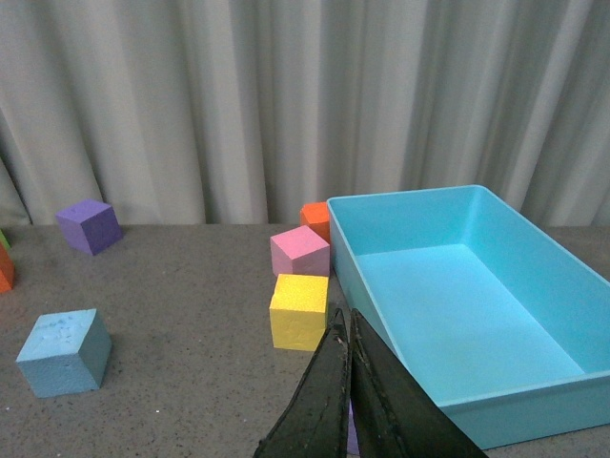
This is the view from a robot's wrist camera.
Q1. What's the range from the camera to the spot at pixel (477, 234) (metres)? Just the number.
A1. 0.566

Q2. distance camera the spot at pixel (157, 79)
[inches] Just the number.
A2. 21.1

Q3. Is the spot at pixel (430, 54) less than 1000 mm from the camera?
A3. yes

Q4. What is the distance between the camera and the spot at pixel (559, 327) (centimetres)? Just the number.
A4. 42.6

